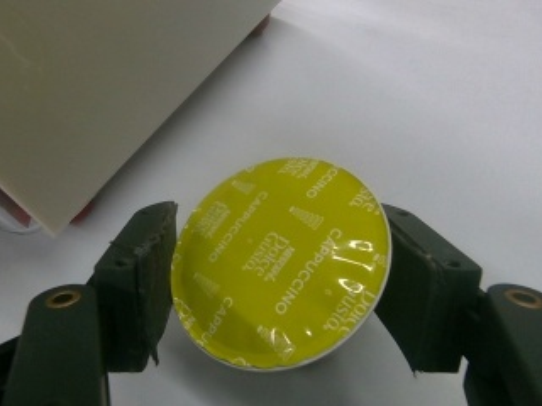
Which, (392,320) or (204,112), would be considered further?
(204,112)

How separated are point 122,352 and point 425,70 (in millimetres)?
178

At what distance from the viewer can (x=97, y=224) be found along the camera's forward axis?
0.13m

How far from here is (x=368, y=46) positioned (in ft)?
0.62

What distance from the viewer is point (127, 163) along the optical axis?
0.15 meters

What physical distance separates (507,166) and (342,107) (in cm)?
7.0

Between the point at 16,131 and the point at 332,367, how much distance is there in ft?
0.36

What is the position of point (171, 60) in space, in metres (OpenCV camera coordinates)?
(-0.035, -0.050, 0.126)

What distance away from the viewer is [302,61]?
0.18m

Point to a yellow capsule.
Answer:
(283,259)

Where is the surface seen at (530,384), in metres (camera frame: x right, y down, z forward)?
(0.035, 0.025, 0.053)

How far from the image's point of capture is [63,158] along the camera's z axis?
0.329ft

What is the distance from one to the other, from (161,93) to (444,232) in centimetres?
11.5

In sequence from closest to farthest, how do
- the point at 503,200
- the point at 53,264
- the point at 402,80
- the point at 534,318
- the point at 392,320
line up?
the point at 534,318
the point at 392,320
the point at 53,264
the point at 503,200
the point at 402,80

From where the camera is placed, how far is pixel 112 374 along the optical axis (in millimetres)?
106

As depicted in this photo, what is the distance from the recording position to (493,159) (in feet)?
0.52

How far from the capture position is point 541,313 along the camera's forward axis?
6.6 centimetres

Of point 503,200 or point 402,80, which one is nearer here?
point 503,200
